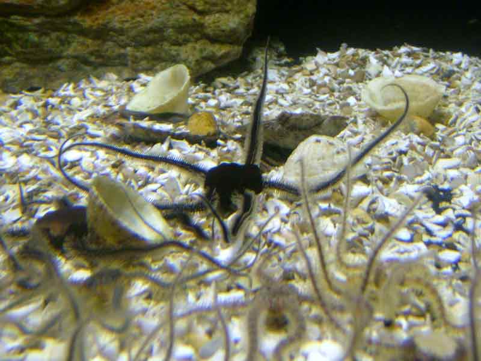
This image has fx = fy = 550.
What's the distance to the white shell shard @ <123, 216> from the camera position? About 9.8 in
